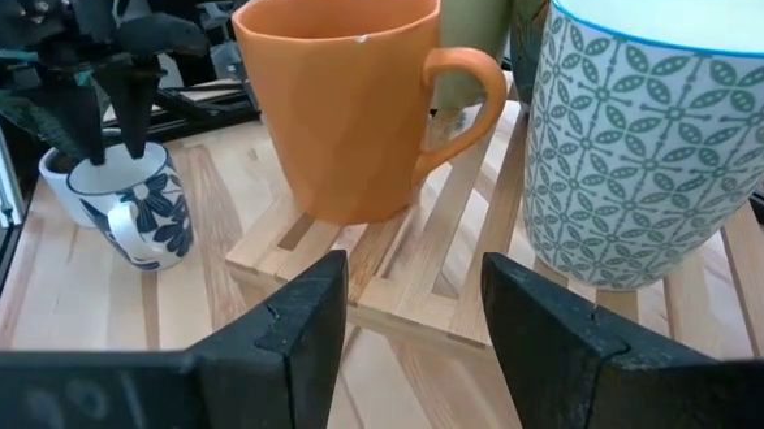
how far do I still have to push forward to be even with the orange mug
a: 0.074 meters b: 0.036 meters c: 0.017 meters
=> a
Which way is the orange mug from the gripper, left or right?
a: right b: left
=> b
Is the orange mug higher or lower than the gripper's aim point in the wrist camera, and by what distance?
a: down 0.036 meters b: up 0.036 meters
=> b
